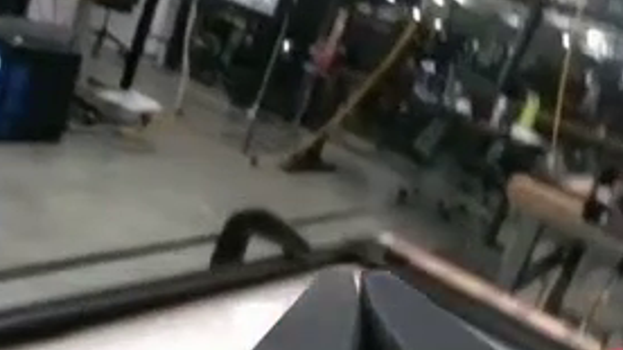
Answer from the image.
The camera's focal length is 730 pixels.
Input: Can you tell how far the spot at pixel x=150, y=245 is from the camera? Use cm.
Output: About 271.3 cm.
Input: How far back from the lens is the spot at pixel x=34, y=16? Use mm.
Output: Looks like 3592 mm.
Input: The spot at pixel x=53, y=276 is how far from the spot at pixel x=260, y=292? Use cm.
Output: ~173.9 cm
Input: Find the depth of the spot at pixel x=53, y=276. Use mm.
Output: 2220 mm.
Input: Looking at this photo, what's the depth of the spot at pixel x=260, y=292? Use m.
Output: 0.664 m.
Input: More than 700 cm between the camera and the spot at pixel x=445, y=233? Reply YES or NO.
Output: NO
